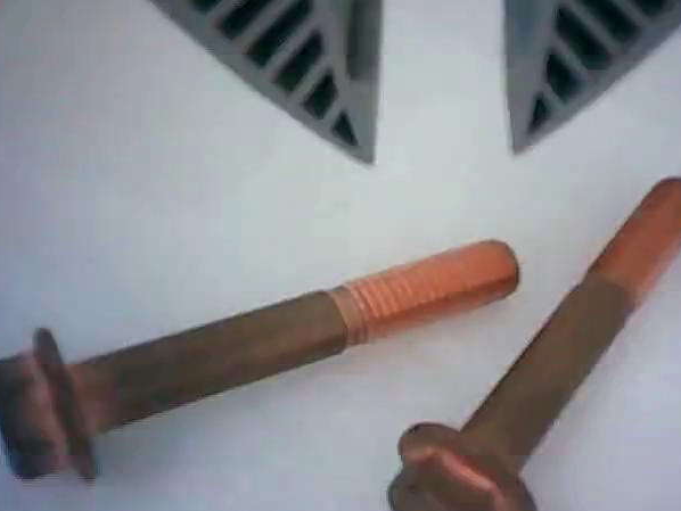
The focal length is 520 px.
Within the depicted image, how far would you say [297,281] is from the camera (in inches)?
7.43

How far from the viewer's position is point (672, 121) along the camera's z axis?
6.42 inches

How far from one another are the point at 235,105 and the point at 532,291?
0.121 metres

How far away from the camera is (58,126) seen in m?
0.167

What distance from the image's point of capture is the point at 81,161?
0.565 ft

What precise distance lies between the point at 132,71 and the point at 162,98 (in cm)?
1.2

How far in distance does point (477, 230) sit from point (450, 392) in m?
0.068

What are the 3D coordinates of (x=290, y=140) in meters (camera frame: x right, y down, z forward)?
(-0.016, -0.038, 0.168)

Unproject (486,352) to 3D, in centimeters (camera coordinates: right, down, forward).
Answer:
(5.5, 3.7, 19.9)

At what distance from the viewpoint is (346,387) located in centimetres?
20.7

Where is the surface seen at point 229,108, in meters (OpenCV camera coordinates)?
(-0.036, -0.047, 0.164)

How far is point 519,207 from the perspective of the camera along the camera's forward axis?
17.6 cm

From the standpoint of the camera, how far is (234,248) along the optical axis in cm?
18.4

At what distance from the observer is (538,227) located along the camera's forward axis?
0.178 m

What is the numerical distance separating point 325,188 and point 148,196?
6.1cm

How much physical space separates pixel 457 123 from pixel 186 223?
98 millimetres

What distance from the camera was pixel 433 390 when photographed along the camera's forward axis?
20.7 cm
